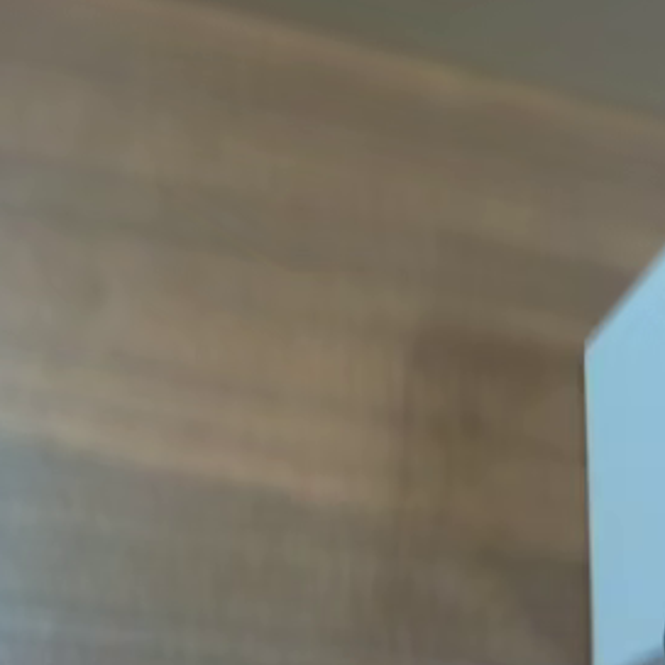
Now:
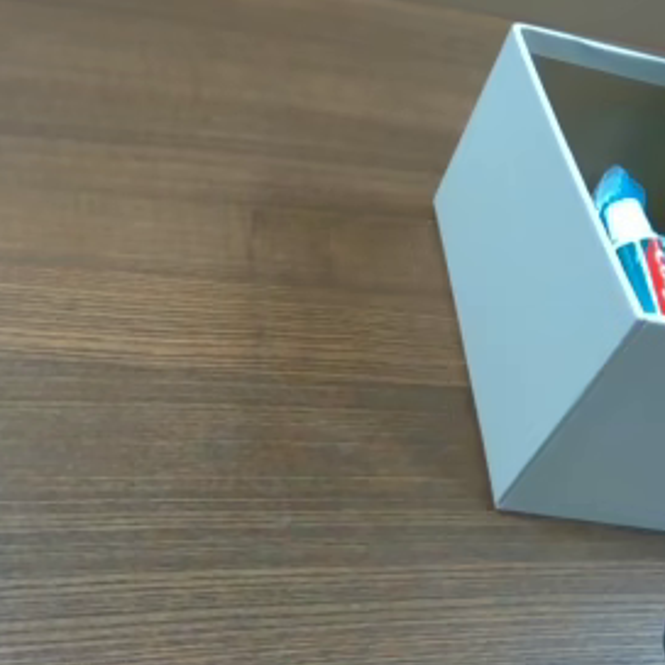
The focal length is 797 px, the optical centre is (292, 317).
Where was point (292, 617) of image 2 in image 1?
out of view
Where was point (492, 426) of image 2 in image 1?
[602, 613]
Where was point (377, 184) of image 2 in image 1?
[533, 327]
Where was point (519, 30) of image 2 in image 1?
out of view
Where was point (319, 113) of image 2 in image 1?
[488, 241]
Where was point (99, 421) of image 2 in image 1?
[260, 554]
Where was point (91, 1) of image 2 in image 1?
[292, 100]
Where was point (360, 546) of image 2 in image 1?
out of view
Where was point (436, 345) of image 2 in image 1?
[563, 513]
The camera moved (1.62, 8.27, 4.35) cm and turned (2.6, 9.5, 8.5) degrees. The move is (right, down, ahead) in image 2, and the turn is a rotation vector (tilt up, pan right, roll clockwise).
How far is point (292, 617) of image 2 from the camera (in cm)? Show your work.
In image 1: out of view, so can't triangulate
Depth ≈ 24.6 cm
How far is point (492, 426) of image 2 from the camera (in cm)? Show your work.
In image 1: (602, 613)
Lens distortion: small
Without the rotation = (602, 613) rotated by (-2.6, -9.5, -8.5) degrees = (503, 600)
Disparity in y = 600 - 426 = 174 px
Pixels from centre = 600 - 317 = 283 px
Depth = (focal length * move down - pixels from centre * move ahead) / disparity = (797 * 8.27 - 283 * 4.35) / 174 = (6591.19 - 1231.05) / 174 = 5360.14 / 174 = 30.8 cm
